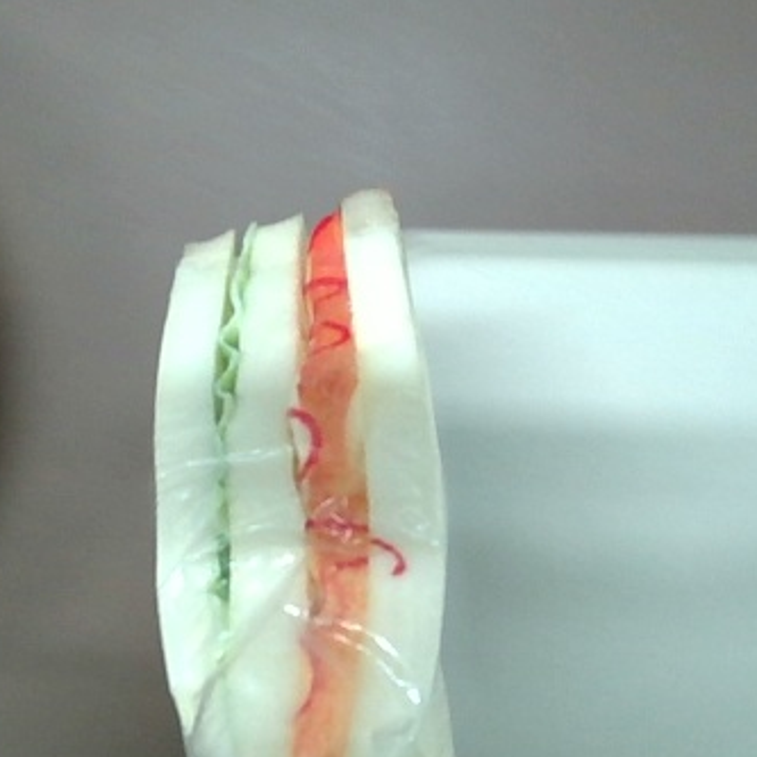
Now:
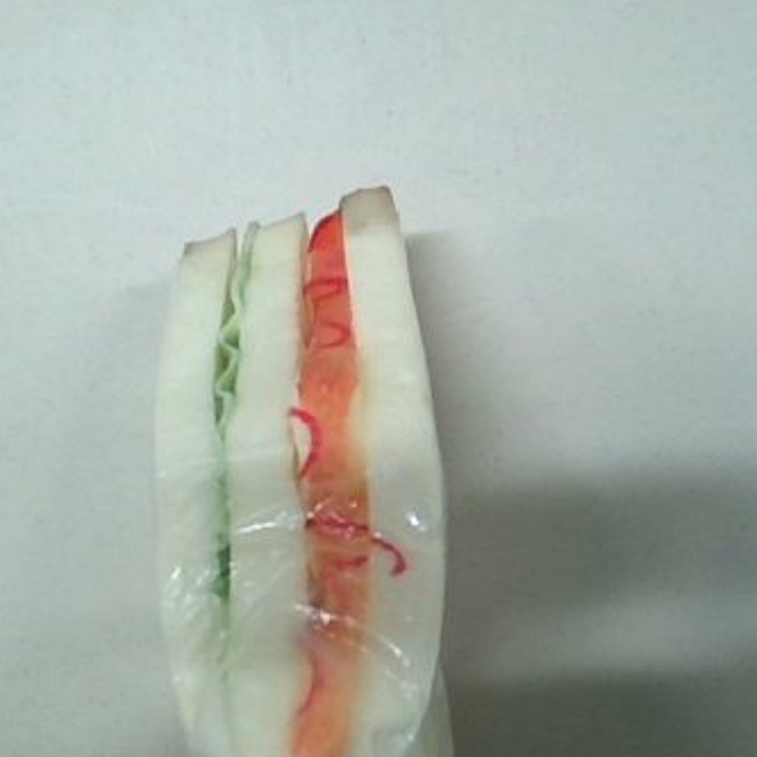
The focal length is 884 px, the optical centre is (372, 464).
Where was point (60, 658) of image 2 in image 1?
[591, 665]
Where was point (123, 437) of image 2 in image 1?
[668, 541]
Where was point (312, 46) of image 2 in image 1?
out of view
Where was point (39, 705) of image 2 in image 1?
[570, 691]
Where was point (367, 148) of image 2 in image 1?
out of view
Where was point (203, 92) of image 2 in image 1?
out of view
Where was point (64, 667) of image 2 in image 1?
[592, 671]
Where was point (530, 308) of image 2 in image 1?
out of view
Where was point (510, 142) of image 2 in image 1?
out of view
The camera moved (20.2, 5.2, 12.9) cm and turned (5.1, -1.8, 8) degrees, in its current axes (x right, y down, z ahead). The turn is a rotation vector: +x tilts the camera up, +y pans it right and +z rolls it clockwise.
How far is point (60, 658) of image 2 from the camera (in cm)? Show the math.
Same point in image 1: (591, 665)
Lens distortion: small
With the camera's turn undone = (591, 665) rotated by (-5.1, 1.8, -8) degrees = (659, 716)
Parallax in x = 659 - 60 = 599 px
Pixels from centre = 659 - 372 = 287 px
Depth = (focal length · move right - pixels from centre · move ahead) / parallax = (884 · 20.2 - 287 · 12.9) / 599 = (17856.8 - 3702.3) / 599 = 14154.5 / 599 = 23.6 cm
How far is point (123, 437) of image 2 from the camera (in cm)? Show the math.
Same point in image 1: (668, 541)
Lens distortion: small
With the camera's turn undone = (668, 541) rotated by (-5.1, 1.8, -8) degrees = (716, 577)
Parallax in x = 716 - 123 = 593 px
Pixels from centre = 716 - 372 = 344 px
Depth = (focal length · move right - pixels from centre · move ahead) / parallax = (884 · 20.2 - 344 · 12.9) / 593 = (17856.8 - 4437.6) / 593 = 13419.2 / 593 = 22.6 cm
